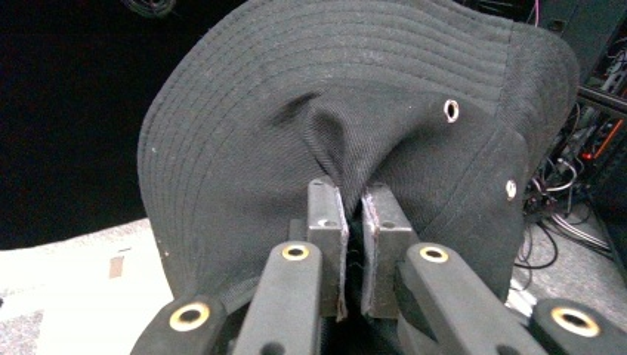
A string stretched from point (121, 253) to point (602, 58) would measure 4.5 ft.
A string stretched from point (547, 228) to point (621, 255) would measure 1.0 ft.
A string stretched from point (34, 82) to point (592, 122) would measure 6.6 ft.
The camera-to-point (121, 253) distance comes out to 1.7 ft.
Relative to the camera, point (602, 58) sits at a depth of 3.2 ft.
